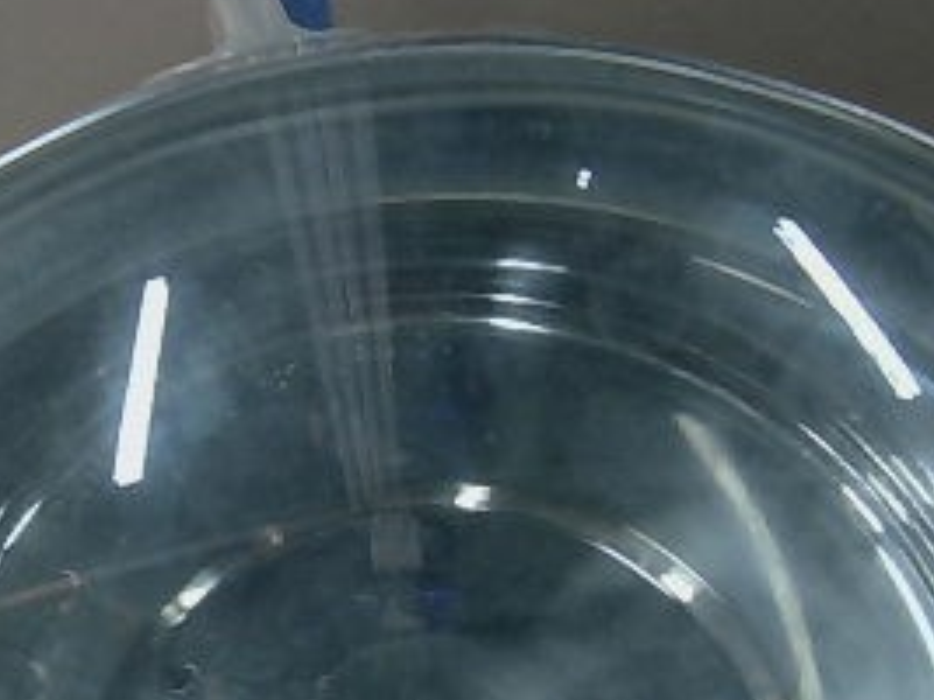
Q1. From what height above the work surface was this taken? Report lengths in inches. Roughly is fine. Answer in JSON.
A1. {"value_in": 13}

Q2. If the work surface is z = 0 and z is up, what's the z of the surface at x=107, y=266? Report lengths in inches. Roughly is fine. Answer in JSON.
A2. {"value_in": 5}

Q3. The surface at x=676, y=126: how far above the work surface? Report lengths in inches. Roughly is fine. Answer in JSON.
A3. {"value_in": 5}

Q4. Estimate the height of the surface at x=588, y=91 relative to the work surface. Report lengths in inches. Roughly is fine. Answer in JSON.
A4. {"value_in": 5}

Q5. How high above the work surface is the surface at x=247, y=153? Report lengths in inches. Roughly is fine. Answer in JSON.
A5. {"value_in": 5}

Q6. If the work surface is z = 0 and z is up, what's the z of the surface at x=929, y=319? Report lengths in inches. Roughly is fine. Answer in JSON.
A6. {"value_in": 5}

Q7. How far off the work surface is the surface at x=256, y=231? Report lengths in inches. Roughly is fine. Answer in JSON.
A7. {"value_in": 5}

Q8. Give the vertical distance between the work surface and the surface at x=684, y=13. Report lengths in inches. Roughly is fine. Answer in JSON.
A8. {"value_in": 0}

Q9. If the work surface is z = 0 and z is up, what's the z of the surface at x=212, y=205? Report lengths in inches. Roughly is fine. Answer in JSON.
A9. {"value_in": 5}

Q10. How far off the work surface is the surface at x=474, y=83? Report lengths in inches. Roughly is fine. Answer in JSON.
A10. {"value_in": 5}

